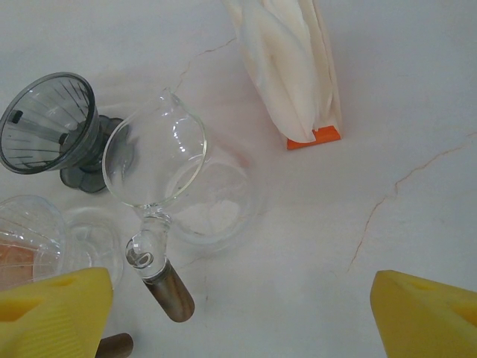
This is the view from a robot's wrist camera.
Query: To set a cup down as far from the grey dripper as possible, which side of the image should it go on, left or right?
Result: right
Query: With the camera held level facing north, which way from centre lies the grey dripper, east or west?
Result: west
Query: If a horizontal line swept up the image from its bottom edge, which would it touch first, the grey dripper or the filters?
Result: the grey dripper
